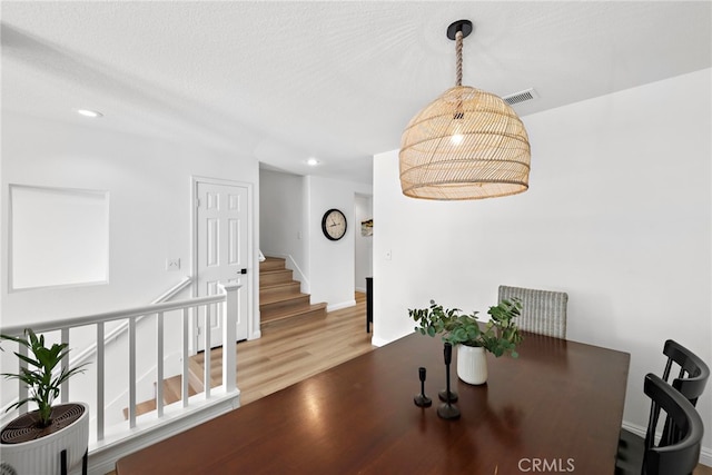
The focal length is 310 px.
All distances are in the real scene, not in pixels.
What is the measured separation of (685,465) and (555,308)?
56.0 inches

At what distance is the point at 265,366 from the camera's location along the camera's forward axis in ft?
10.3

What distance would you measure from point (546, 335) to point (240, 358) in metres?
2.90

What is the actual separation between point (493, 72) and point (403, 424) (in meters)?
1.93

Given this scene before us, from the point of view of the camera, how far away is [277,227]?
5.49 metres

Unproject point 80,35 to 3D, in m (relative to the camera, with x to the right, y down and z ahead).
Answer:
(-1.34, -0.99, 1.50)

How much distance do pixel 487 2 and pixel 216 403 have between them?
2854 mm

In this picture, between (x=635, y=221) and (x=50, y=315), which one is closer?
(x=635, y=221)

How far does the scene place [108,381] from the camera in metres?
2.87

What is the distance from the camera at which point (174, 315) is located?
326cm

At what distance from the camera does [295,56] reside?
65.9 inches

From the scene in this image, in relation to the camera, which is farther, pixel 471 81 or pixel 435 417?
pixel 471 81

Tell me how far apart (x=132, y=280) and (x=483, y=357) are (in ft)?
10.6

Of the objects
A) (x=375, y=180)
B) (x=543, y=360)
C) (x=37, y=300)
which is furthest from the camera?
(x=375, y=180)

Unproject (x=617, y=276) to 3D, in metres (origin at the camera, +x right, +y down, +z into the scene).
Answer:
(1.80, 0.27, 2.11)

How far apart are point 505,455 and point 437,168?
3.08 ft

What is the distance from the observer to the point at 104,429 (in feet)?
6.01

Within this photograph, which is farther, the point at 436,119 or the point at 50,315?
the point at 50,315

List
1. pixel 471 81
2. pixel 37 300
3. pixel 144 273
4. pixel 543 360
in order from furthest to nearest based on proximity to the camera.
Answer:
pixel 144 273
pixel 37 300
pixel 471 81
pixel 543 360

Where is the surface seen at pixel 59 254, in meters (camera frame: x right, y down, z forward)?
(-2.63, 0.15, 2.73)

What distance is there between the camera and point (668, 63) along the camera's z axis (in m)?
1.77

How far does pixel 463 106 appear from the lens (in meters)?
1.16

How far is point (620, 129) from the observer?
2102mm
